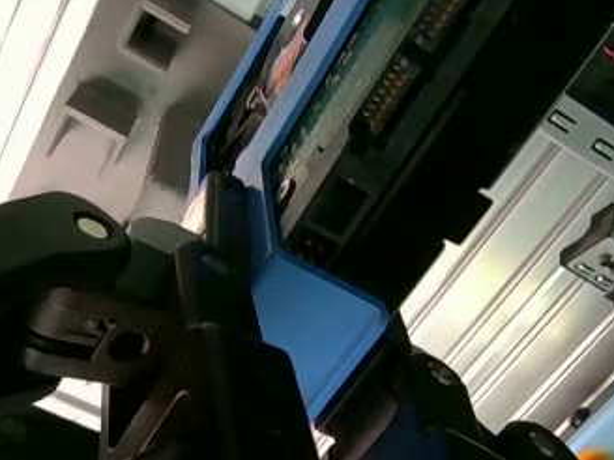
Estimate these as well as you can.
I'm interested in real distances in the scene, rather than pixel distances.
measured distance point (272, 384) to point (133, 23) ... 0.33 m
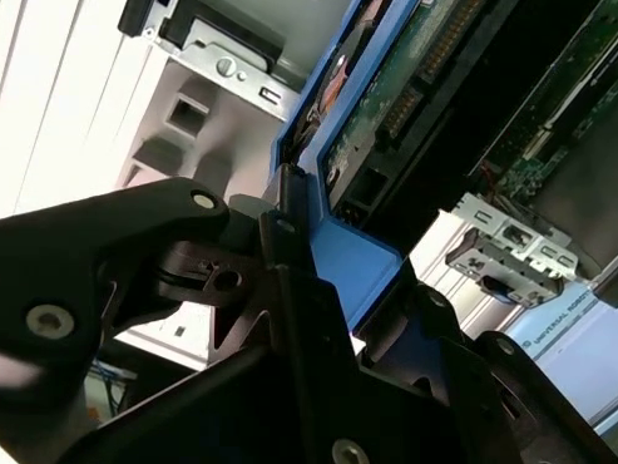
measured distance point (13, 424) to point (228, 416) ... 0.03 m
